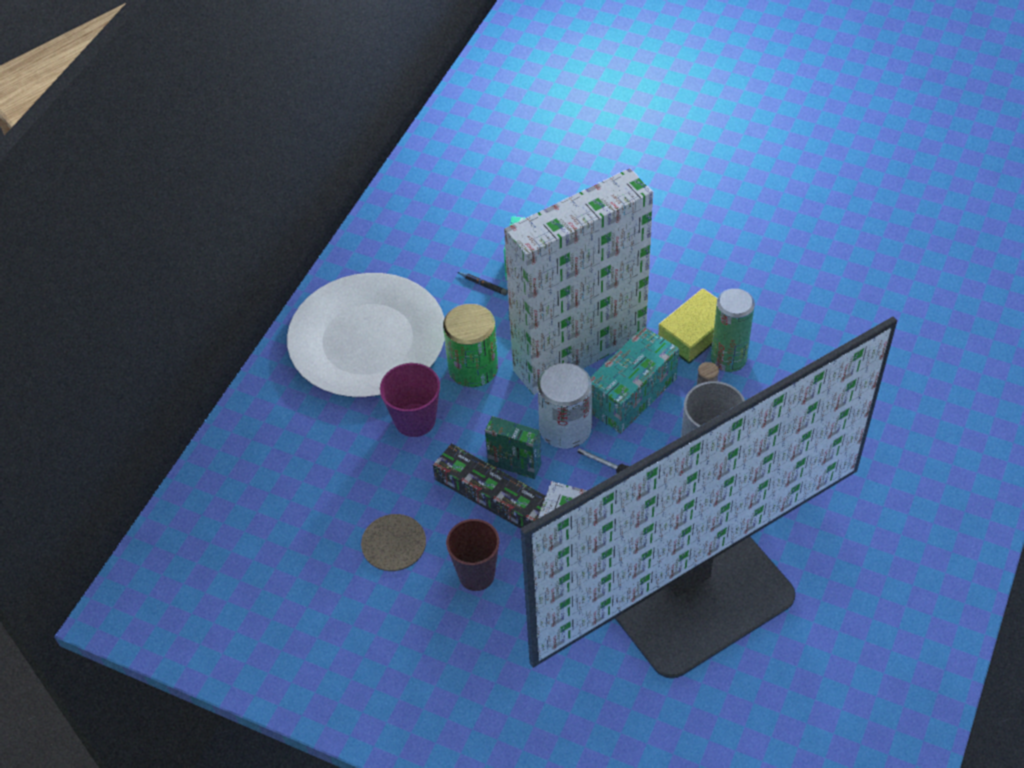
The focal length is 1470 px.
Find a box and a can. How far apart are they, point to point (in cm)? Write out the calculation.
Box: pixel (488, 486), depth: about 200.2 cm
Can: pixel (471, 345), depth: about 206.9 cm
Gap across the image: about 19.5 cm
Depth gap = 206.9 - 200.2 = 6.7 cm
Straight-line distance = sqrt(gap across the image^2 + depth gap^2) = sqrt(19.5^2 + 6.7^2) = 20.6 cm
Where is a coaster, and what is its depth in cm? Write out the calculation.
Pixel: (393, 542)
Opposite edges: (361, 543), (425, 543)
Span in the image = 425 - 361 = 64 px
Actual span: about 8.7 cm
Distance from the camera = focal length * actual span / span in the image = 1470 * 8.7 / 64 = 199.8 cm
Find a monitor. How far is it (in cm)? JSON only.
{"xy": [701, 519], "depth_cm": 176.8}
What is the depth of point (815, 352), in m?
2.167
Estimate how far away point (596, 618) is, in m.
1.795
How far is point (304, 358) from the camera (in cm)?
218.0
